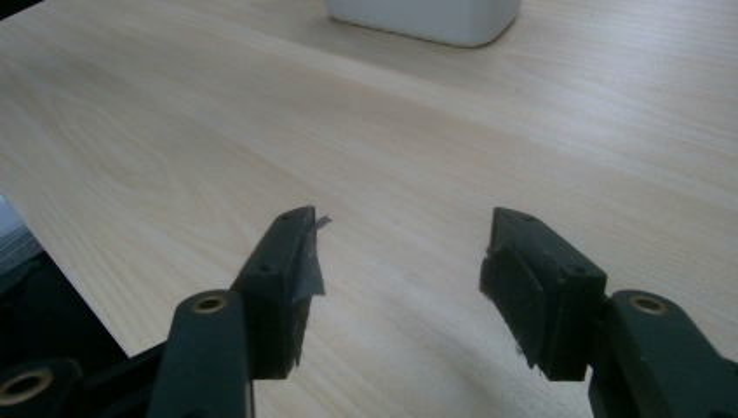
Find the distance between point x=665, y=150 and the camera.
Approximately 17.5 centimetres
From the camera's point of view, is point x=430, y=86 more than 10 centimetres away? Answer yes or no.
Yes
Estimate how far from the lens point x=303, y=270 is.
Approximately 8.5 centimetres
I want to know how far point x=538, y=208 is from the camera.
Approximately 16.8 centimetres
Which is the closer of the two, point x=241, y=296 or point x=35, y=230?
Point x=241, y=296
